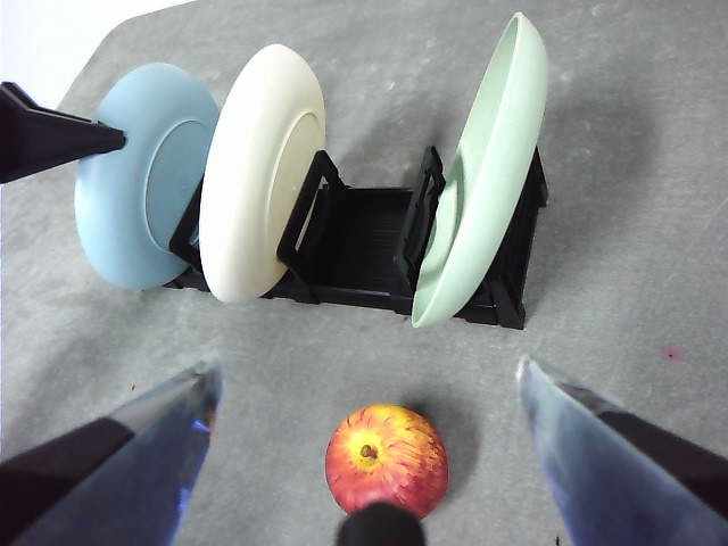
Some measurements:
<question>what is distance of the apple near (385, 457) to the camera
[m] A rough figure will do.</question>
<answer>Around 0.30m.</answer>
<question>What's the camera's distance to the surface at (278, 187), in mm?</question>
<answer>Around 355mm.</answer>
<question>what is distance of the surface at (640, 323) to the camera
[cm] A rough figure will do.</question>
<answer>Around 34cm.</answer>
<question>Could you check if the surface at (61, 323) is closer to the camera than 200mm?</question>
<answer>Nope.</answer>
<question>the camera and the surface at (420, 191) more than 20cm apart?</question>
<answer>Yep.</answer>
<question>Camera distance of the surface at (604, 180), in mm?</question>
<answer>Around 395mm.</answer>
